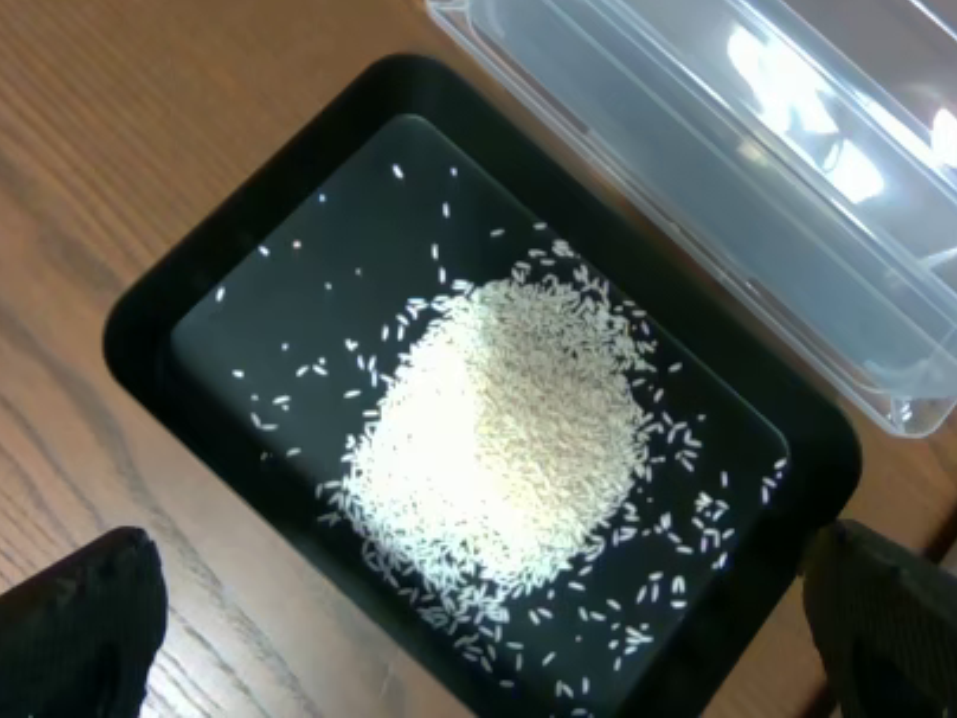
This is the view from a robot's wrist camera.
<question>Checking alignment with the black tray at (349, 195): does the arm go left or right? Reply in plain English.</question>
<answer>Compared with the jaws, the black tray at (349, 195) is off to the left.</answer>
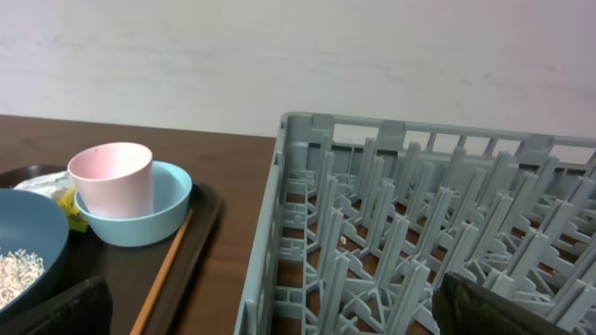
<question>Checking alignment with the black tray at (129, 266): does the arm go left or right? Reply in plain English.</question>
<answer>Compared with the jaws, the black tray at (129, 266) is off to the left.</answer>
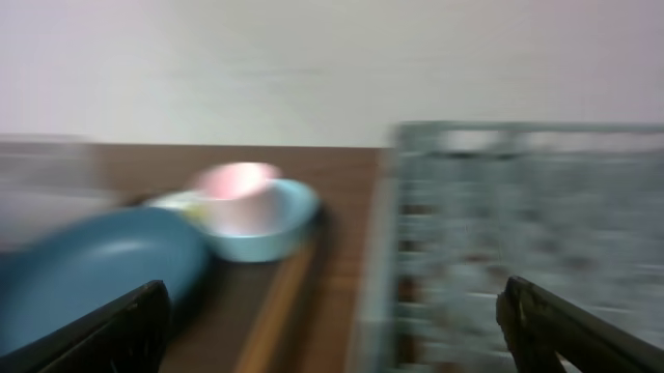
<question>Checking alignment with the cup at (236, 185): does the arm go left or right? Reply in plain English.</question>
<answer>Compared with the jaws, the cup at (236, 185) is off to the left.</answer>
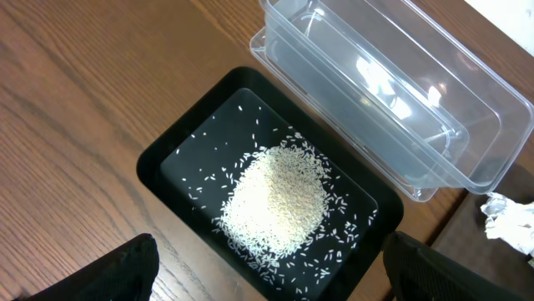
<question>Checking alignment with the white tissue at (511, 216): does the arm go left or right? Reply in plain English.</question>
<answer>Compared with the jaws, the white tissue at (511, 216) is off to the right.</answer>
